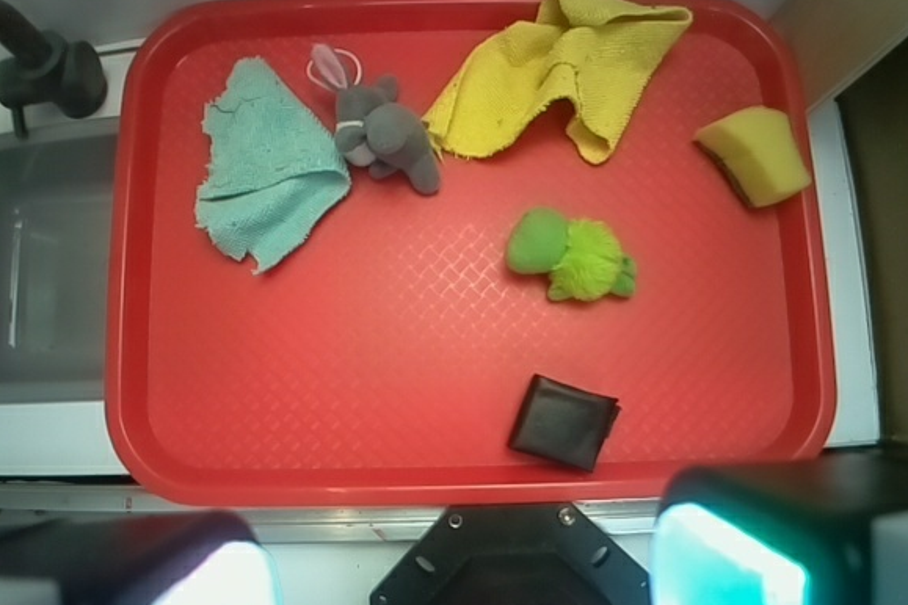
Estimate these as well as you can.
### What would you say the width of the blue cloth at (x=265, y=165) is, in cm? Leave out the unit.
9.4

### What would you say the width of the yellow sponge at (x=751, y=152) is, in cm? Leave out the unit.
4.2

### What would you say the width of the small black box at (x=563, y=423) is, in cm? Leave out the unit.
4.8

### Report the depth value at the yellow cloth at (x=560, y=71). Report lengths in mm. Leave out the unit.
271

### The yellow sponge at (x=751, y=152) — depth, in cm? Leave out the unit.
27.7

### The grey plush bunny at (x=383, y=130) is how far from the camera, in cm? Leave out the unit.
26.3

